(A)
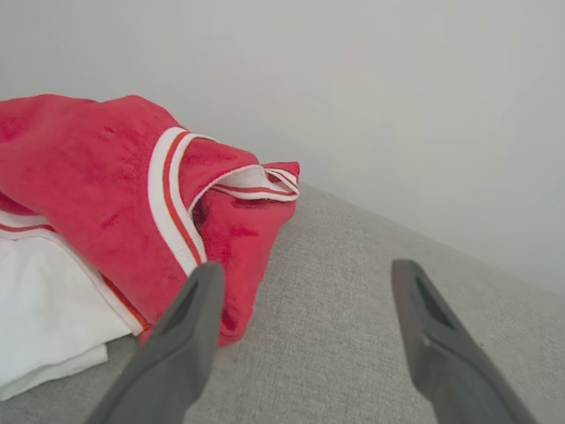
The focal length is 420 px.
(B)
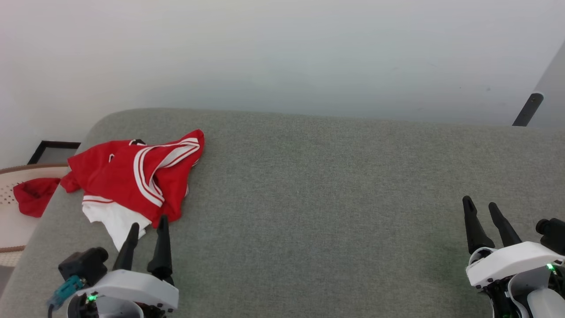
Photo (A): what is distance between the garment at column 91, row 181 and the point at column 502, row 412 approx. 8.5 inches
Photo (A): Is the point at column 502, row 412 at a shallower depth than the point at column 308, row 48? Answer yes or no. yes
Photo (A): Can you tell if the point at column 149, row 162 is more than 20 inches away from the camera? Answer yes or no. no
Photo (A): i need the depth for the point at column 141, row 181 approx. 9.1 inches
